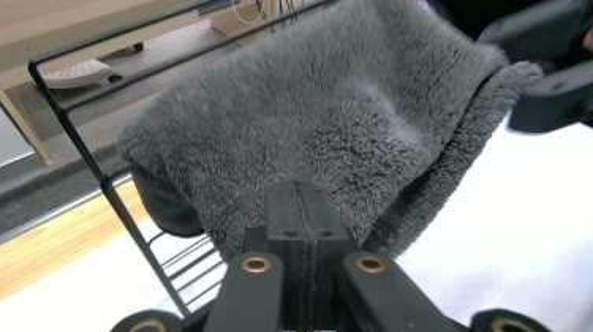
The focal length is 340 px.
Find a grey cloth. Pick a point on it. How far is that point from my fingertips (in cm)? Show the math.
Where the fingertips would meet: pixel (287, 212), depth ≈ 11.4 cm
Grey cloth: pixel (359, 106), depth ≈ 15.5 cm
Ahead = object depth - fingertip depth = 15.5 - 11.4 = 4.1 cm
Right of the fingertips ≈ 3.6 cm
Down from the fingertips ≈ -4.5 cm
Straight-line distance = √(ahead² + right² + down²) = √(4.1² + 3.6² + (-4.5)²) = 7.1 cm
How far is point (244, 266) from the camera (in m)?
0.070
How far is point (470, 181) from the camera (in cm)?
45.7
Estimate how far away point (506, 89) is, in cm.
13.5
